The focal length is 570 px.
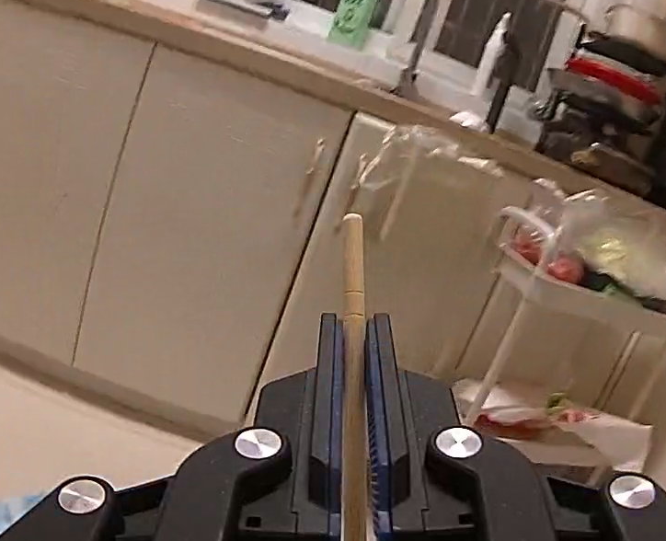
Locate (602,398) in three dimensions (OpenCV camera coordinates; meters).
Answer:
(0.607, 0.311, 1.173)

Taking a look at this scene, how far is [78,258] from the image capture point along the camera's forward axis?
102.4 centimetres

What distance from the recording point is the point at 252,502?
7.7 centimetres

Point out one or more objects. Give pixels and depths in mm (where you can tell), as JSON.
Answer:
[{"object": "white trolley", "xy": [579, 299], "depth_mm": 812}, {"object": "wooden chopstick", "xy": [355, 288]}]

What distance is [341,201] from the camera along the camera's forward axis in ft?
3.268

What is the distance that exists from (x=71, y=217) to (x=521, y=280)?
2.661 ft

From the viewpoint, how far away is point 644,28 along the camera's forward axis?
1207 millimetres

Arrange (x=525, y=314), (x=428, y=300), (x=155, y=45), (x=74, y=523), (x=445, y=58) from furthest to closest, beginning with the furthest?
(x=445, y=58) > (x=428, y=300) > (x=155, y=45) > (x=525, y=314) > (x=74, y=523)

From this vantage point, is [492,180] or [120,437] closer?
[492,180]

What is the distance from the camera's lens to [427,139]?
87.4 centimetres

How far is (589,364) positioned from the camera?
117.2 centimetres

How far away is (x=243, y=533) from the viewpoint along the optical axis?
71mm

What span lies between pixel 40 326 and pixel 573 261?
102.7cm

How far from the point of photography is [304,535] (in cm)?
7.1

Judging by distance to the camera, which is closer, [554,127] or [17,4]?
[17,4]

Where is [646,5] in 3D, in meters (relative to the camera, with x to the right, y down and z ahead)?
(0.854, -0.689, 1.237)

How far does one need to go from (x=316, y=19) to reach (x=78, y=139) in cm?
83.0

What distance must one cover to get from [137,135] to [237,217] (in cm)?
23.6
